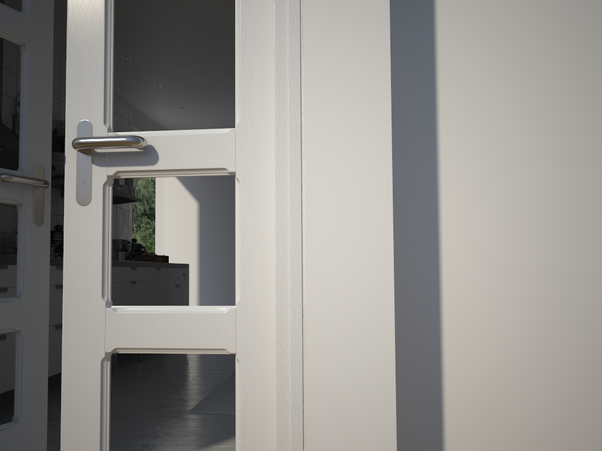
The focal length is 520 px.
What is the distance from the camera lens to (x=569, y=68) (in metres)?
1.35

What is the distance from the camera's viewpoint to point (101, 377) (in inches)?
50.6

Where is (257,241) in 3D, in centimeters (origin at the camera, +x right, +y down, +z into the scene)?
(-11, -1, 126)

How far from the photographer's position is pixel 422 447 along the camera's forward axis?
53.0 inches

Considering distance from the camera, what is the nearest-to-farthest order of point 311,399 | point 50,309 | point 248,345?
point 311,399
point 248,345
point 50,309

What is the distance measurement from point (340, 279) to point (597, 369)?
2.32ft

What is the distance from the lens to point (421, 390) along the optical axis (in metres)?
1.35

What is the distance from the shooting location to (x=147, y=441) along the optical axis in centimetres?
231

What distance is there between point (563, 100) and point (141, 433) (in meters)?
2.18

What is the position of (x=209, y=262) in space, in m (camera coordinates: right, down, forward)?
(-1.15, 0.21, 6.57)

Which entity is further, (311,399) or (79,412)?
(79,412)

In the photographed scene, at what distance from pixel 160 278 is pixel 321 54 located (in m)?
3.84

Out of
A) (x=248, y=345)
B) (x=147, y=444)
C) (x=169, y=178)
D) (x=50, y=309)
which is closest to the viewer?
(x=248, y=345)

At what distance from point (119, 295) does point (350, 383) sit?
3110 mm

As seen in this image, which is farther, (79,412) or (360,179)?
(79,412)

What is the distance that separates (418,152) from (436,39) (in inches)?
12.2

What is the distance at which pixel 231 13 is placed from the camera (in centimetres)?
368

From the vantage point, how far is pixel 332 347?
1.17 meters

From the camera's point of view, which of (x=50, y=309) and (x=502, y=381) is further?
(x=50, y=309)

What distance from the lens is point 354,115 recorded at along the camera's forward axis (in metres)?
1.19

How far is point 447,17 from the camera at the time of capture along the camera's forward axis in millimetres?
1391

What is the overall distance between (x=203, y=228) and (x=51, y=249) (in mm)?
3344

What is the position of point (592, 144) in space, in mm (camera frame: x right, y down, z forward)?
(748, -261, 1338)
